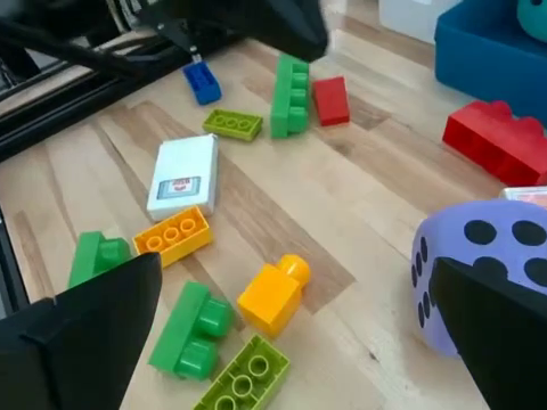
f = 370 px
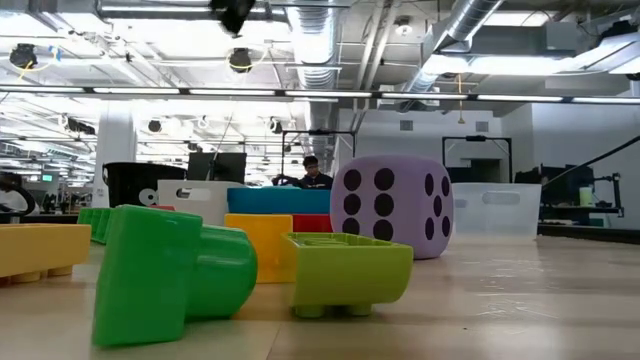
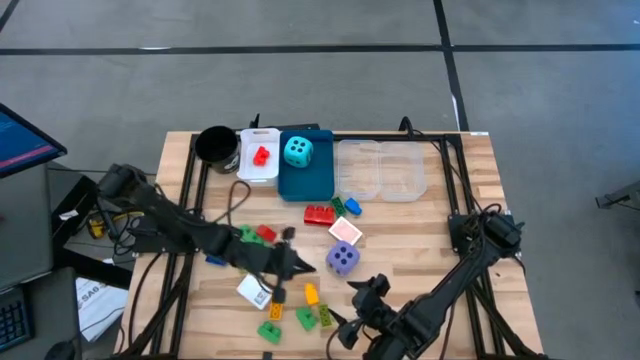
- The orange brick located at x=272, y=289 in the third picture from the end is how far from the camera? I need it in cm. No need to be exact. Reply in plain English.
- That's 27 cm.
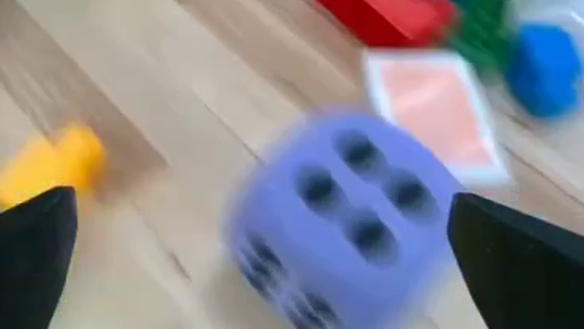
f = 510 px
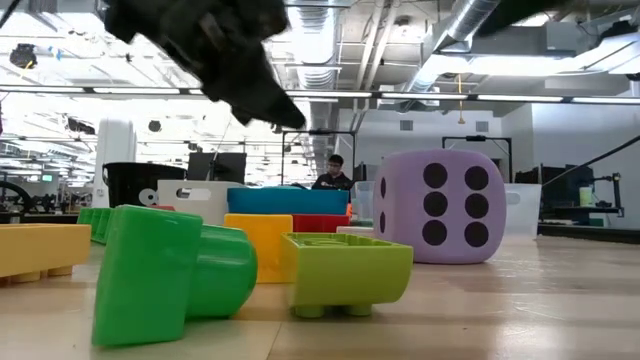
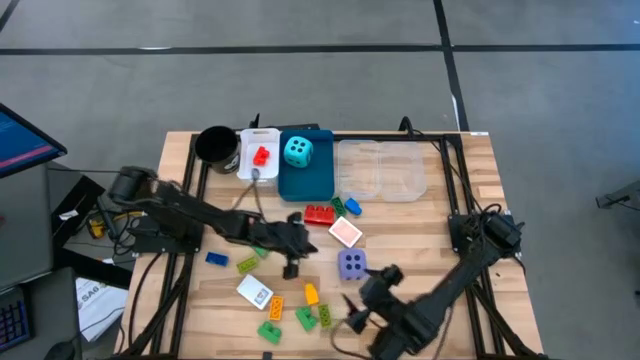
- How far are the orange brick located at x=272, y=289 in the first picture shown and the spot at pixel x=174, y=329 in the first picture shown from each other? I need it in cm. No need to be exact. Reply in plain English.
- That's roughly 7 cm.
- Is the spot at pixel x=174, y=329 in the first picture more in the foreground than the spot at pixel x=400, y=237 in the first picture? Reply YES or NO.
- YES.
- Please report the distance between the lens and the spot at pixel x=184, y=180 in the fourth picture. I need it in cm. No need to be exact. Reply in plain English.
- Roughly 29 cm from the viewpoint.
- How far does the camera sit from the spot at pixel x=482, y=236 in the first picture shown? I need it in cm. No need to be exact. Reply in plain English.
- Close to 22 cm.
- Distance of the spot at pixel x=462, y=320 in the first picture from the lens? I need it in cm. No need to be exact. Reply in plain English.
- I'd estimate 9 cm.
